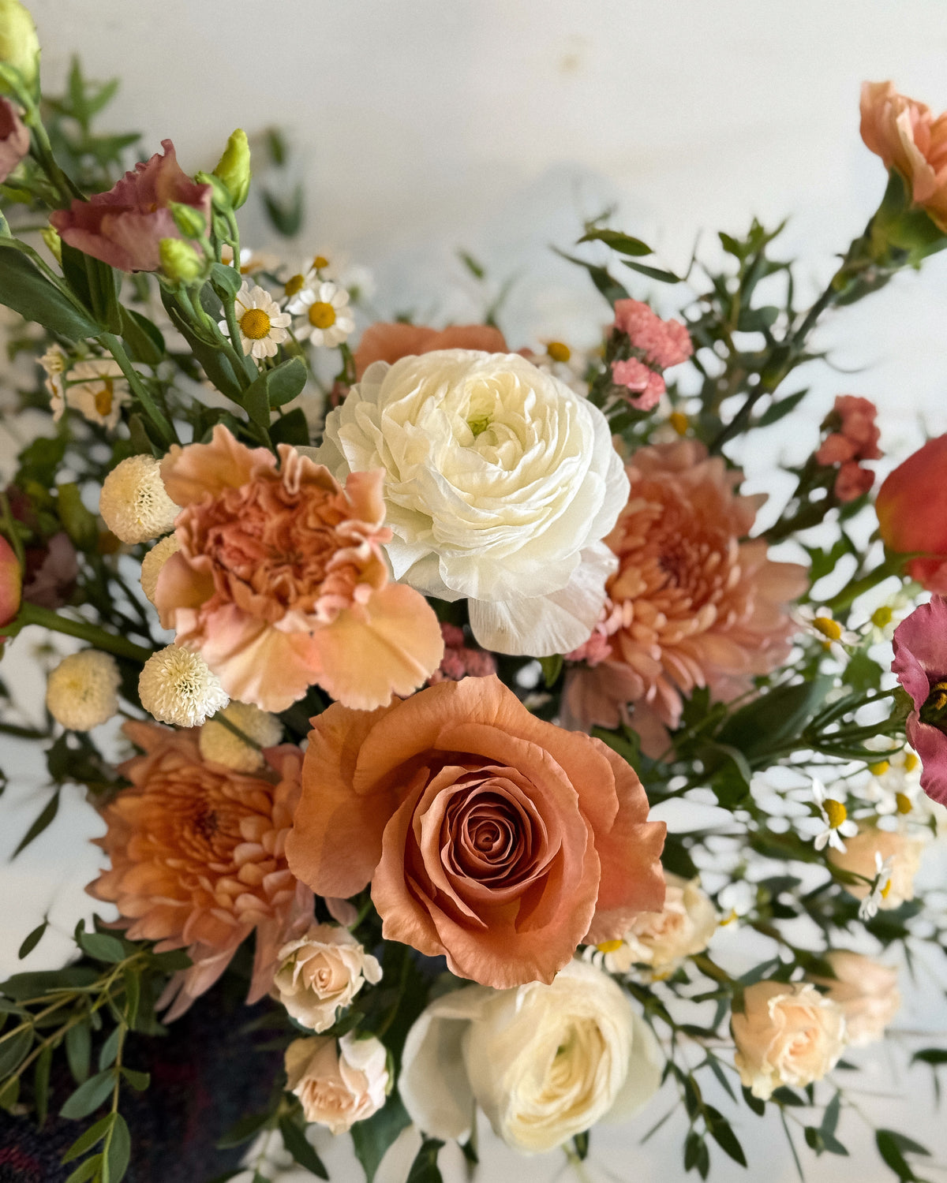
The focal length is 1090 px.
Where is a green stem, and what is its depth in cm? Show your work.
Position in the image: (80, 632)
Endpoints: (20, 610), (149, 655)
Size in the image = √((149 − 20)² + (655 − 610)²) = 137 px
Actual size ≈ 4.0 cm
Distance from the camera = focal length × actual size / size in the image = 1090 × 4.0 / 137 = 31.8 cm
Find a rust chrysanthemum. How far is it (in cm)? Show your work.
Position in the image: (203, 858)
Endpoints: (177, 733), (248, 1000)
Size in the image = √((248 − 177)² + (1000 − 733)²) = 276 px
Actual size ≈ 8.4 cm
Distance from the camera = focal length × actual size / size in the image = 1090 × 8.4 / 276 = 33.2 cm
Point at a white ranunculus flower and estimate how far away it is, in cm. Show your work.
Position in the image: (489, 489)
Endpoints: (385, 363), (593, 626)
Size in the image = √((593 − 385)² + (626 − 363)²) = 335 px
Actual size ≈ 8.7 cm
Distance from the camera = focal length × actual size / size in the image = 1090 × 8.7 / 335 = 28.3 cm
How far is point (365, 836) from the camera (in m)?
0.283
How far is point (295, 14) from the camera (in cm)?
46.0
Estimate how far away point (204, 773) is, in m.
0.332
